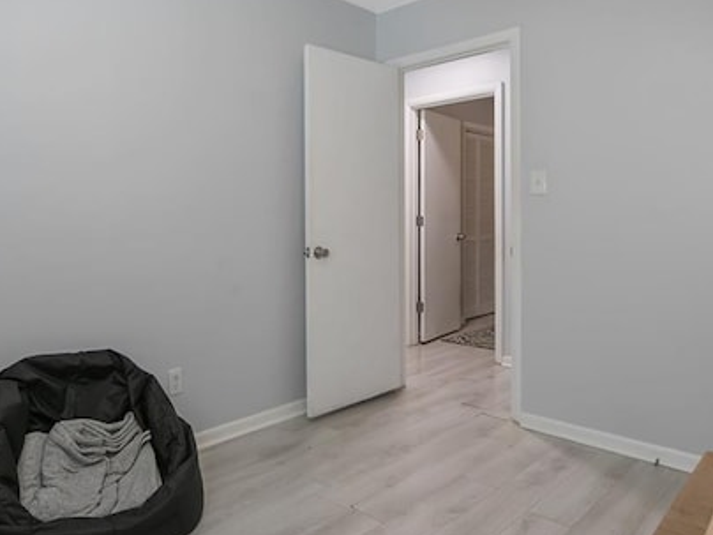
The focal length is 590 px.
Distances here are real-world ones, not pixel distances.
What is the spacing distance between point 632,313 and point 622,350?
0.61 ft

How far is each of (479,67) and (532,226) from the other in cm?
192

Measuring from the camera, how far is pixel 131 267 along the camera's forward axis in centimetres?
251

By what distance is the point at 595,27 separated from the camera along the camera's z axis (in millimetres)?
2867

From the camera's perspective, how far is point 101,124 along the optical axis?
2372 millimetres

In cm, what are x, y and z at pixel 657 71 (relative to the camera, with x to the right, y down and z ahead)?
(132, -87, 271)

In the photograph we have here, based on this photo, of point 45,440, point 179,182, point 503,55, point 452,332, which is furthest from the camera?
point 452,332

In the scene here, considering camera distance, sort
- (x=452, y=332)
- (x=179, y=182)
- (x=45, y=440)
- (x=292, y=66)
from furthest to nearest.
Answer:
(x=452, y=332) → (x=292, y=66) → (x=179, y=182) → (x=45, y=440)

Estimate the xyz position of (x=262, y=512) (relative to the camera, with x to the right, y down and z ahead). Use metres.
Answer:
(-0.36, 0.93, 2.22)

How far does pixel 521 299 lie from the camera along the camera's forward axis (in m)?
3.17

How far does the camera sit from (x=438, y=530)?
2.14m

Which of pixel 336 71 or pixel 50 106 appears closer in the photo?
pixel 50 106

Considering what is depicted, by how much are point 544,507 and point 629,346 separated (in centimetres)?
94

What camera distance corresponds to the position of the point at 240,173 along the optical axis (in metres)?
2.94

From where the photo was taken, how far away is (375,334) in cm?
356

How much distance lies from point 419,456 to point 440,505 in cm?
46

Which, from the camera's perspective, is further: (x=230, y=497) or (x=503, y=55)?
(x=503, y=55)

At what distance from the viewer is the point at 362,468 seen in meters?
2.64

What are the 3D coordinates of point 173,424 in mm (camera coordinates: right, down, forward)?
(-713, 610, 2234)

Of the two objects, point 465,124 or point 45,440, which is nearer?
point 45,440

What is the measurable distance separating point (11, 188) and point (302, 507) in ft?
5.43

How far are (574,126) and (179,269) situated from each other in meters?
2.03

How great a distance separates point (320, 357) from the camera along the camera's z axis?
10.7ft
